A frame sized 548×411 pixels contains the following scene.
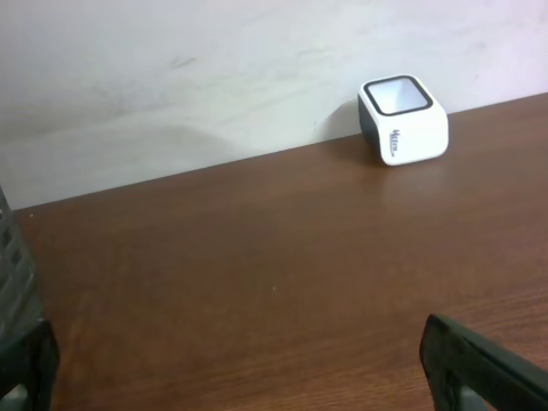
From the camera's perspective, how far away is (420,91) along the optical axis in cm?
53.1

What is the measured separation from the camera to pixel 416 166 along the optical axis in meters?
0.512

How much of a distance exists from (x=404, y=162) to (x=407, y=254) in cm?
18.8

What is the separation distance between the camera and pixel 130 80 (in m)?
0.545

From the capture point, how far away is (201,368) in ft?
0.939

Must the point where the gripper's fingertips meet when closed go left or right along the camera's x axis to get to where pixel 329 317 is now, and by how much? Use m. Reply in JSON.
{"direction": "right", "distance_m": 0.054}

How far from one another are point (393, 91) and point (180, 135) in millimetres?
330

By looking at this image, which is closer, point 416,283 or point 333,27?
point 416,283

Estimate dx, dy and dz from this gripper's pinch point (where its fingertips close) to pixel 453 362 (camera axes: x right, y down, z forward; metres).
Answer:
(0.046, -0.001, -0.015)

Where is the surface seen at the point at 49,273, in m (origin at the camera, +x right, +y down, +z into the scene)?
(-0.275, 0.084, 0.431)

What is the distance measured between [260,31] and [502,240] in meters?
0.407

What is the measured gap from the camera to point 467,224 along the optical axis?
390 millimetres

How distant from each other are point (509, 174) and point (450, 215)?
4.48 inches

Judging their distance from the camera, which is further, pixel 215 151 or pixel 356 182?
pixel 215 151

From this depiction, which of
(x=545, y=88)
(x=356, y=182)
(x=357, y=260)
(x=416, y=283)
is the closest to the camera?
(x=416, y=283)

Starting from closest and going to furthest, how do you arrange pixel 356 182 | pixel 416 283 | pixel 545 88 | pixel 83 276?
1. pixel 416 283
2. pixel 83 276
3. pixel 356 182
4. pixel 545 88

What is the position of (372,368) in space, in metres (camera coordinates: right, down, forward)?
(0.069, 0.115, 0.268)

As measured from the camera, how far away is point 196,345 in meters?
0.306

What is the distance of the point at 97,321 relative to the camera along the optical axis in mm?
347

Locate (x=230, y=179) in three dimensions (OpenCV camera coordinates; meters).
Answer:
(-0.069, -0.040, 0.573)

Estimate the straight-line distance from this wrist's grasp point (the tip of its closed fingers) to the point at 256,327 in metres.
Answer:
0.230

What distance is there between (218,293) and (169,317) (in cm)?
5.1

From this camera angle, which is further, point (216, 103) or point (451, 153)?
point (216, 103)

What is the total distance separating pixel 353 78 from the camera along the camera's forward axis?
0.590 meters

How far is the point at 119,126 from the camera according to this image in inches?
22.68

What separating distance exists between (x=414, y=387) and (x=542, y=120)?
1.624ft

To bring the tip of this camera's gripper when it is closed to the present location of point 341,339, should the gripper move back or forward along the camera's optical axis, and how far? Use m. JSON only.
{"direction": "forward", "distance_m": 0.197}
